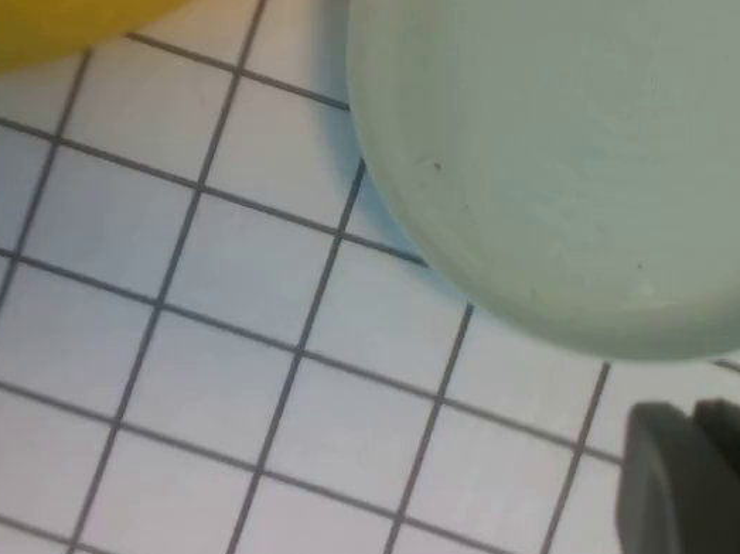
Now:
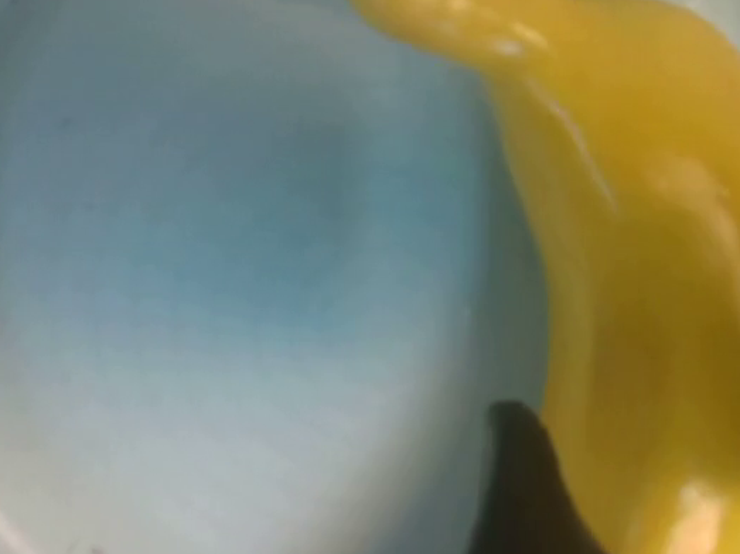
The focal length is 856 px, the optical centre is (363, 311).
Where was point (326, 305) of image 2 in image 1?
[604, 64]
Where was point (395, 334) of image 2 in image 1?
[639, 93]
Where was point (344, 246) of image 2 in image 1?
[623, 31]
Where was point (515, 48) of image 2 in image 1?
out of view
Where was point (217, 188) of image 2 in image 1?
out of view
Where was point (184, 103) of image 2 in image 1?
out of view
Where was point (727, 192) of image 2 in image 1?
out of view
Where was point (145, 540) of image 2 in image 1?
[458, 186]
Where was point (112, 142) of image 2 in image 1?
out of view
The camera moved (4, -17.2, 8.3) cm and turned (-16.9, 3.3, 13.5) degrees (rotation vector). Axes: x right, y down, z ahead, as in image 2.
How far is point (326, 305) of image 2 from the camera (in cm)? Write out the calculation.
In image 1: (604, 64)
Lens distortion: small
Without the rotation = (604, 64) rotated by (16.9, -3.3, -13.5) degrees = (479, -291)
Parallax in y = -291 - 305 = -596 px
Pixels from centre = -291 - 311 = -602 px
Depth = (focal length · move down - pixels from centre · move ahead) / parallax = (856 · (-17.2) - (-602) · 8.3) / (-596) = (-14723.2 - (-4996.6)) / (-596) = -9726.6 / (-596) = 16.3 cm
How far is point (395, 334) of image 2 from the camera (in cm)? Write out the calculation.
In image 1: (639, 93)
Lens distortion: small
Without the rotation = (639, 93) rotated by (16.9, -3.3, -13.5) degrees = (523, -263)
Parallax in y = -263 - 334 = -597 px
Pixels from centre = -263 - 311 = -574 px
Depth = (focal length · move down - pixels from centre · move ahead) / parallax = (856 · (-17.2) - (-574) · 8.3) / (-597) = (-14723.2 - (-4764.2)) / (-597) = -9959 / (-597) = 16.7 cm
